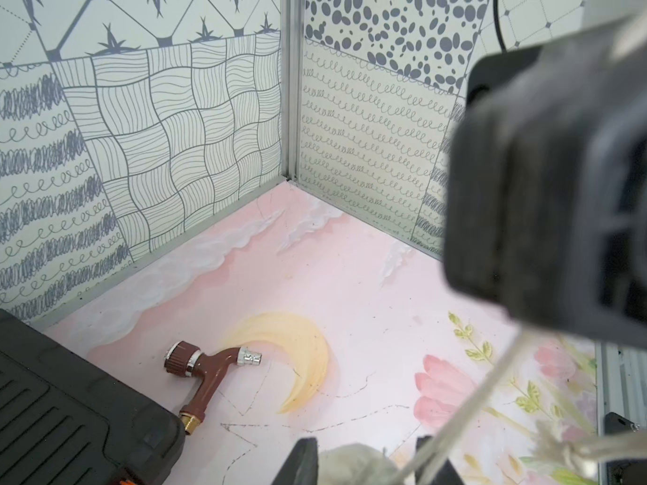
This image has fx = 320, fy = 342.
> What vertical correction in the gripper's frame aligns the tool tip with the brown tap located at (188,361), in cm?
17.5 down
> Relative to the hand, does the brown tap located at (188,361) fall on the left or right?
left
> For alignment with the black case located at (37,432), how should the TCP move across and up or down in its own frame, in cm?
28.3 to the left, 14.9 down
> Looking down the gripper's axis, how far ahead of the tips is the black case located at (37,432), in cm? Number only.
12.4
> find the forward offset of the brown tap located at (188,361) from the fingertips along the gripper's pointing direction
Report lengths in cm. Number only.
23.9
